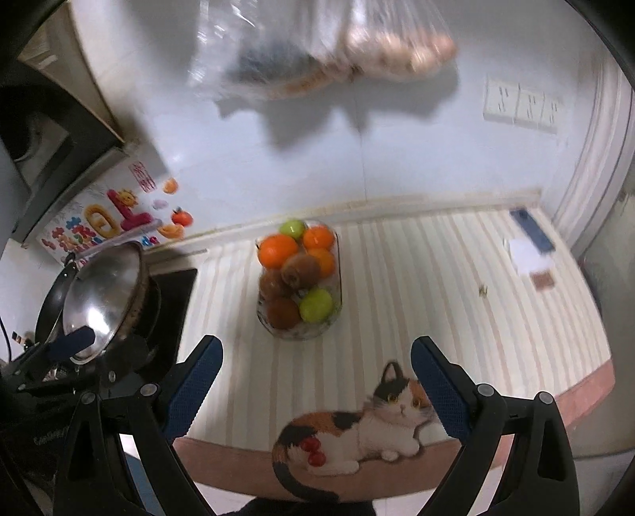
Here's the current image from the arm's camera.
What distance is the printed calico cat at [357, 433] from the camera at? About 311 mm
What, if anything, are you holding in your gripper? I'm not holding anything in my gripper.
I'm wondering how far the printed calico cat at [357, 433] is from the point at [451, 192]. About 540 mm
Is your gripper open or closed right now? It's open.
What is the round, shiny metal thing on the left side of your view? A metal pan or wok lid
